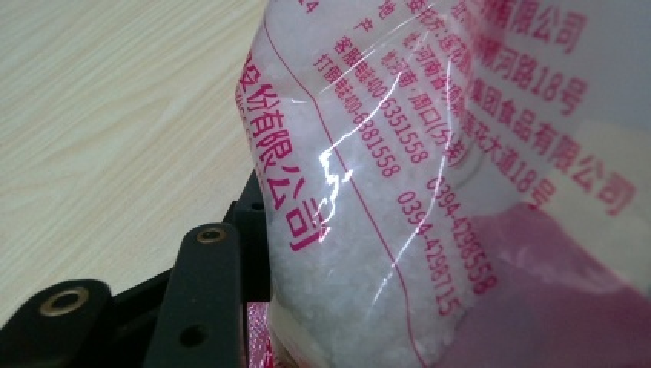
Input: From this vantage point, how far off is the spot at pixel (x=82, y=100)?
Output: 18.2 centimeters
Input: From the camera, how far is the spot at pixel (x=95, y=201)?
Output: 14.7 centimeters
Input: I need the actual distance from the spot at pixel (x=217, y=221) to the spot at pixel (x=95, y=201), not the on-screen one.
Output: 6.0 centimeters
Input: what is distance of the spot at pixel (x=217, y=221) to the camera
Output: 13.5 centimeters
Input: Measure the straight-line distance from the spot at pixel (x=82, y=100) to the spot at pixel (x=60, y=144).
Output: 3.0 centimeters
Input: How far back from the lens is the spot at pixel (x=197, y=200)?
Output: 14.1 centimeters
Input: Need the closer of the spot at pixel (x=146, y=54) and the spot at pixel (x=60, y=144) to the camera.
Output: the spot at pixel (x=60, y=144)
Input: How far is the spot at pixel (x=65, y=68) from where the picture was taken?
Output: 19.8 centimeters
